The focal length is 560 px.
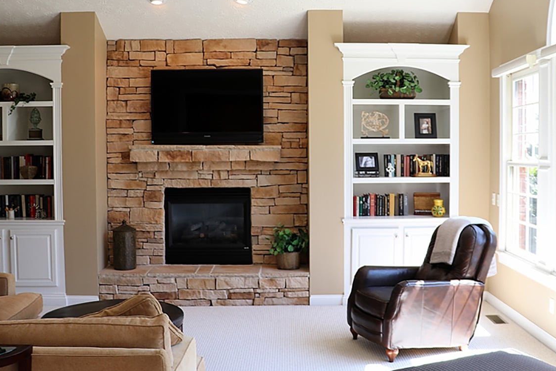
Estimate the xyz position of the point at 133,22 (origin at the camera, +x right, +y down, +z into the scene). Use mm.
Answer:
(-1402, -1587, 5450)

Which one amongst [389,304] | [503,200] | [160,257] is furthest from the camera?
[160,257]

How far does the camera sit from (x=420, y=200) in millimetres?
5454

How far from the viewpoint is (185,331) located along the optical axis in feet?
15.1

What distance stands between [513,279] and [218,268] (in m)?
2.79

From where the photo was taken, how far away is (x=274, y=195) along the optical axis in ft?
18.9

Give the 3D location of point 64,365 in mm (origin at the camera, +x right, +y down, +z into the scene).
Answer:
(-784, 662, 2117)

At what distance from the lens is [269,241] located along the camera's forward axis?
18.9 ft

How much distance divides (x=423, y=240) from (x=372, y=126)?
1220 mm

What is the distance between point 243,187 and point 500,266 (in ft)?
8.57

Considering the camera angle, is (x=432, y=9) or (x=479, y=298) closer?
(x=479, y=298)

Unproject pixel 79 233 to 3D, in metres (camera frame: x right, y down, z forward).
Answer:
(-1.90, 0.46, 5.47)

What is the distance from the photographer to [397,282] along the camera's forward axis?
4283mm

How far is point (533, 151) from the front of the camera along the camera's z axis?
4.36 meters

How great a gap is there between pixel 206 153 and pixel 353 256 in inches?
69.8

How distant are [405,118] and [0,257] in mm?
4179

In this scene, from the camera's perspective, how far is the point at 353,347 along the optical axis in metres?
4.11

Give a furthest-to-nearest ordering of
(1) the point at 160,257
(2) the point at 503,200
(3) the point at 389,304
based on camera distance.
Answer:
(1) the point at 160,257, (2) the point at 503,200, (3) the point at 389,304

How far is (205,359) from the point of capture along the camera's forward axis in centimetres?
395

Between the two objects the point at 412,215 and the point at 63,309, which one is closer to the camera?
the point at 63,309

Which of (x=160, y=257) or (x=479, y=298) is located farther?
(x=160, y=257)

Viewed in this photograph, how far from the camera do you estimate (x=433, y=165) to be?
5.38m

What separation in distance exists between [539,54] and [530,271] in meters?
1.66
